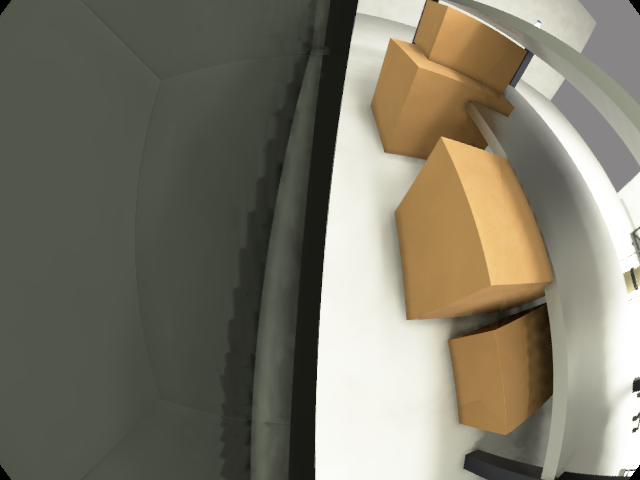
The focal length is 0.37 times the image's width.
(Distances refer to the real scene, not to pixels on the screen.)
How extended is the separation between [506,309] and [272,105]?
115.6cm

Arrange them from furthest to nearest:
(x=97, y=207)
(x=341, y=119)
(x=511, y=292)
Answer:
(x=341, y=119)
(x=511, y=292)
(x=97, y=207)

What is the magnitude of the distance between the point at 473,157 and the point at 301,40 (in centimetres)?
101.4

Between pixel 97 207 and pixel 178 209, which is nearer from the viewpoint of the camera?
pixel 97 207

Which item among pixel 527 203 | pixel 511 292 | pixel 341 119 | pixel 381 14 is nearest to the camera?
pixel 511 292

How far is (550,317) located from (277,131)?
1008 millimetres

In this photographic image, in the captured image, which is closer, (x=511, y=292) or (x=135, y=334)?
(x=135, y=334)

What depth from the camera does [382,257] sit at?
858 millimetres

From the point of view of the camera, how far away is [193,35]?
0.431 ft

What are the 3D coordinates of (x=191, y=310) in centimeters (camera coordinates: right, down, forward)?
(-14.3, 7.8, 22.7)

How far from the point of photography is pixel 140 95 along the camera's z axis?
0.335ft

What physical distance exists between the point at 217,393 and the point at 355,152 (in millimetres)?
1111

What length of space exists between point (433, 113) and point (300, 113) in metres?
0.732

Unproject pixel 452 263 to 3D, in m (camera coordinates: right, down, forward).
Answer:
(0.337, 0.060, 0.532)

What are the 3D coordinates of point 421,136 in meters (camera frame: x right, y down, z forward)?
(0.503, -0.512, 1.016)

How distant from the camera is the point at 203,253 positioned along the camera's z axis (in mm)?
259

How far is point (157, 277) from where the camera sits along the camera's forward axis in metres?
0.160

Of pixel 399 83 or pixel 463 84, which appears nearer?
pixel 463 84

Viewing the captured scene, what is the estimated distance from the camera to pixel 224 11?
160 millimetres

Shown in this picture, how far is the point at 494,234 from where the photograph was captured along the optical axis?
44.5 centimetres

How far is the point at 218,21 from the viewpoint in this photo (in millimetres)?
159

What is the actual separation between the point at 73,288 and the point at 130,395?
0.307 feet

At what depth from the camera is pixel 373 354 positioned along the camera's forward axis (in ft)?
2.276
